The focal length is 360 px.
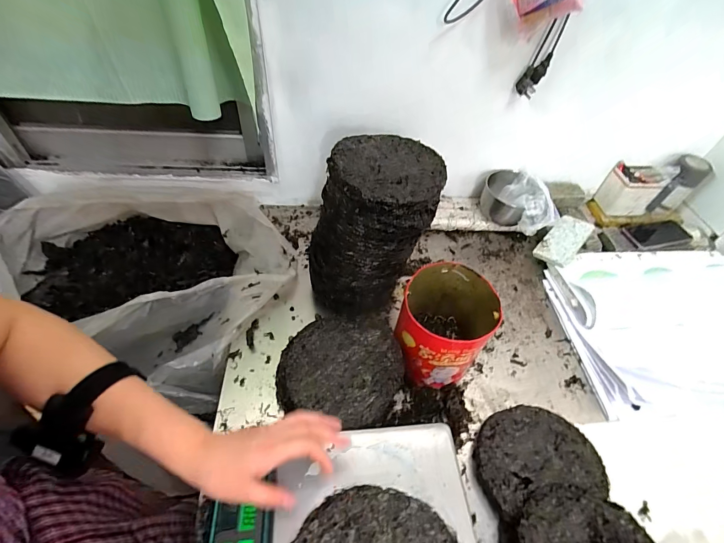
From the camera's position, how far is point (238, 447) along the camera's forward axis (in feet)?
1.173

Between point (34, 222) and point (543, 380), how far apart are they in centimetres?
116.8

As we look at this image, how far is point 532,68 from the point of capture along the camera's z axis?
2.491ft

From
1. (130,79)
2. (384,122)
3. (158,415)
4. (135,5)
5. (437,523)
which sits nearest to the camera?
(158,415)

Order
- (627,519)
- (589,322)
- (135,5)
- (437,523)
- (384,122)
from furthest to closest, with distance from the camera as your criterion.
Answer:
(384,122), (589,322), (135,5), (627,519), (437,523)

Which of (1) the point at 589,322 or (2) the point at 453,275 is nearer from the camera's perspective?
(2) the point at 453,275

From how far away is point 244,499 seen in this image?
1.135ft

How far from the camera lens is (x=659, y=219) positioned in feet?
3.309

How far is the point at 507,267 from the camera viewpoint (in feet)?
2.993

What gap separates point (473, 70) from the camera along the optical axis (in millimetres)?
825

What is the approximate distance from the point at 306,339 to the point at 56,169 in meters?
0.801

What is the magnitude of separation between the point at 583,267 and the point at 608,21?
52.2 cm

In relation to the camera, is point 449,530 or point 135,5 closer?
point 449,530

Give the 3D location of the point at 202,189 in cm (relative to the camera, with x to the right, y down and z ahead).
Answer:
(-41.3, -21.3, 92.6)

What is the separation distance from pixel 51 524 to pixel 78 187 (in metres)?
0.838

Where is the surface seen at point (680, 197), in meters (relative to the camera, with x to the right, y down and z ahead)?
(0.843, -0.197, 0.945)

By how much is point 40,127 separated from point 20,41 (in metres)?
0.250

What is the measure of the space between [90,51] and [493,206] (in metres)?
0.941

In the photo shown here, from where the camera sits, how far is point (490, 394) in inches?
27.42

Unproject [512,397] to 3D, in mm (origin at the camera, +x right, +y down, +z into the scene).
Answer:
(294, 245, 697)

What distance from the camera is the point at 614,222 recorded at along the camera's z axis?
101.8cm

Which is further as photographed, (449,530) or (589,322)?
(589,322)

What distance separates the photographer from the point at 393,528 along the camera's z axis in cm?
39.4
